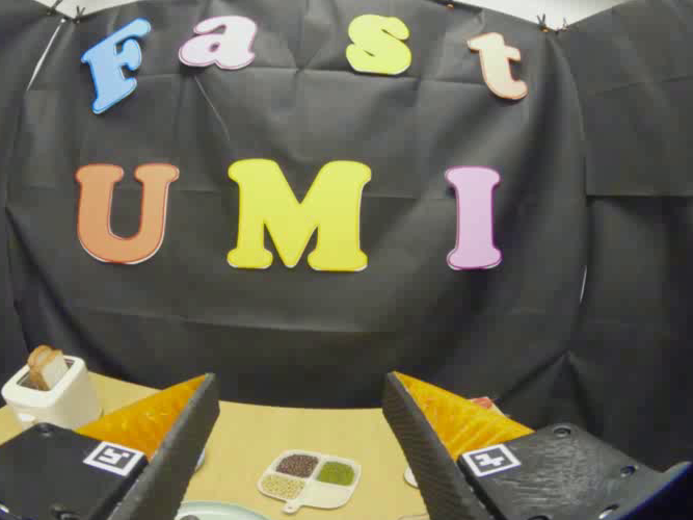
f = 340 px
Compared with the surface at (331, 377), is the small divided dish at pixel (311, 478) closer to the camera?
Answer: yes
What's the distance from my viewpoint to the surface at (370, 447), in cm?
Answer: 58cm
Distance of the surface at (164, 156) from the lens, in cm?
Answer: 73cm
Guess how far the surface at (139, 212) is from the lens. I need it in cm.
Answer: 73cm
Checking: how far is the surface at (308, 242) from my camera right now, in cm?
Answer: 80cm
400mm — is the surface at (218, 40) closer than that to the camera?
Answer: no
